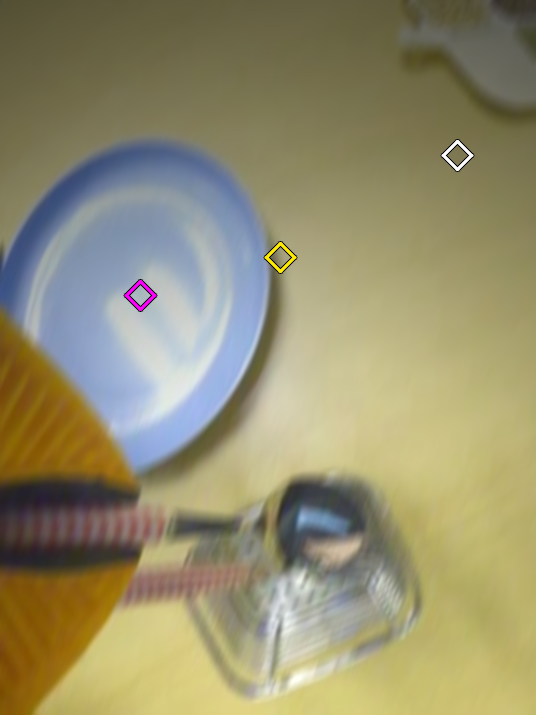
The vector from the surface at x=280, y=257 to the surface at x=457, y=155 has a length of 15 centimetres.
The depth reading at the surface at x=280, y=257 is 34 centimetres.
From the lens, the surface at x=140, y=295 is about 34 centimetres away.
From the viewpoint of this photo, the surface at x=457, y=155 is 34 centimetres away.
